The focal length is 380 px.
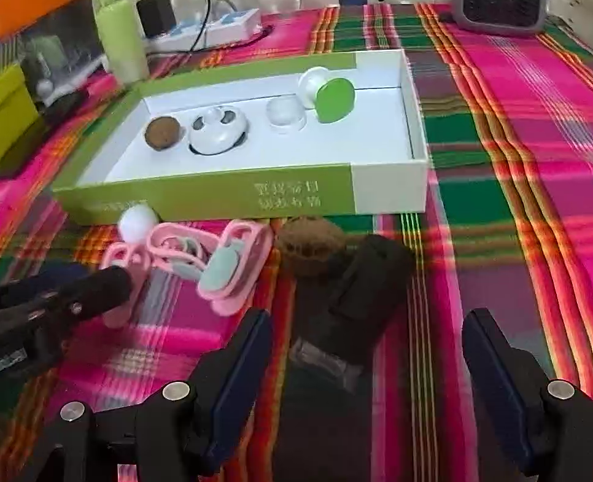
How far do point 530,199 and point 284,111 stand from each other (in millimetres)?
172

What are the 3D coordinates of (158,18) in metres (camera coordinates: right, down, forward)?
(-0.213, -0.310, 0.452)

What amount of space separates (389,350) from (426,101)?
203 millimetres

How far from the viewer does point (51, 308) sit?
0.413 ft

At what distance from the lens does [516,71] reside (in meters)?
0.285

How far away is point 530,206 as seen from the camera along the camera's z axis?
0.179m

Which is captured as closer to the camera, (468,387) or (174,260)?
(468,387)

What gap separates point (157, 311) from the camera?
185 millimetres

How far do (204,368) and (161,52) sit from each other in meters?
0.499

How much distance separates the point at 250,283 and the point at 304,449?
81mm

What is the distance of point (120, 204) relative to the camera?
21.8 centimetres

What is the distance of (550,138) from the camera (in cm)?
21.4

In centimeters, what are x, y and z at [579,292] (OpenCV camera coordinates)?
(13.0, 2.7, 13.9)

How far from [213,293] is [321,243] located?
0.052 m

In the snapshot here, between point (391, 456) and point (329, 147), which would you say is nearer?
point (391, 456)

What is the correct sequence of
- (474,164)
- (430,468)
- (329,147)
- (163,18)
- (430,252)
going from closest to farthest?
(430,468)
(430,252)
(474,164)
(329,147)
(163,18)

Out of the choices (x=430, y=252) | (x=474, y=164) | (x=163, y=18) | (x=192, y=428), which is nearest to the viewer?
(x=192, y=428)

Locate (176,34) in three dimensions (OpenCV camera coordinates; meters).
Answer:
(-0.183, -0.286, 0.463)

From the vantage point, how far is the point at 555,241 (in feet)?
0.526

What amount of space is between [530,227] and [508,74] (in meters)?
0.196

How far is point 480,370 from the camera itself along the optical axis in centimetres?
8.5

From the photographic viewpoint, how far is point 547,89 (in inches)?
10.17

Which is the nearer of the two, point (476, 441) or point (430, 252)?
point (476, 441)
